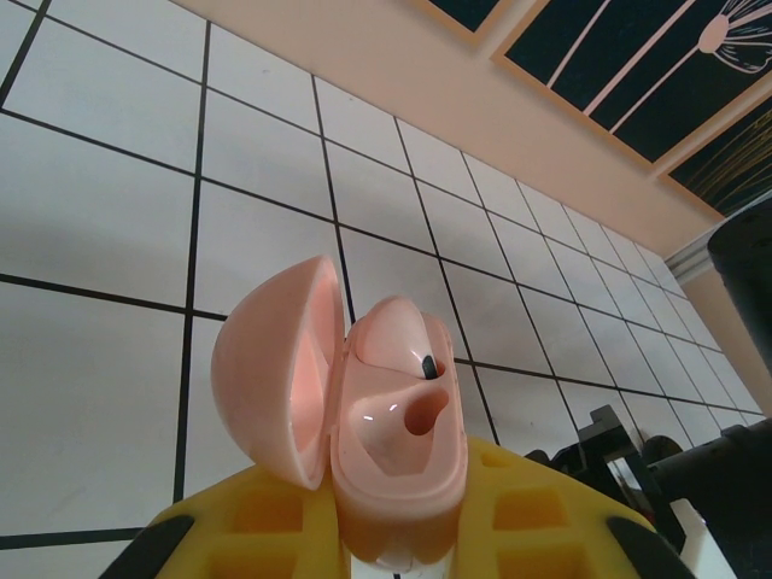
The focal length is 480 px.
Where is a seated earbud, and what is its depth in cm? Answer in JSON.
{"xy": [392, 340], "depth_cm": 8.4}
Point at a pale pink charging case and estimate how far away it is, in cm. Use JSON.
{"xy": [302, 403], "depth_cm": 7.0}
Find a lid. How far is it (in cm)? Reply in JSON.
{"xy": [278, 352], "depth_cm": 6.5}
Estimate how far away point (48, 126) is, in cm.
25.0
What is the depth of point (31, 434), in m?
0.171
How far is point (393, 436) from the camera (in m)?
0.078
